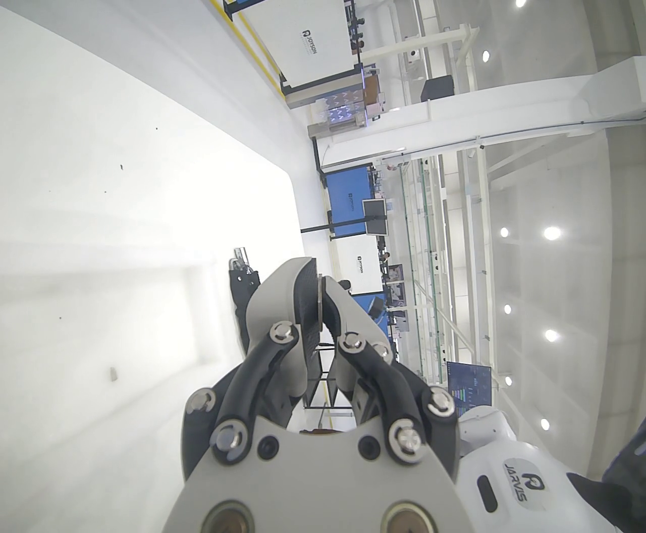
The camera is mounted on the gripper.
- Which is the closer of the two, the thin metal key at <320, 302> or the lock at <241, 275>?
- The thin metal key.
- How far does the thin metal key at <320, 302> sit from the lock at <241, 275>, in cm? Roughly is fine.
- 35 centimetres.
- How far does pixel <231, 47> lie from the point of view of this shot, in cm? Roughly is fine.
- 198 centimetres.
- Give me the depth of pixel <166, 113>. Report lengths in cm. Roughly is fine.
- 32 centimetres.
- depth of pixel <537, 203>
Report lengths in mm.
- 3442 millimetres.
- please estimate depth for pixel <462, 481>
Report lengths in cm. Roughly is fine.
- 44 centimetres.
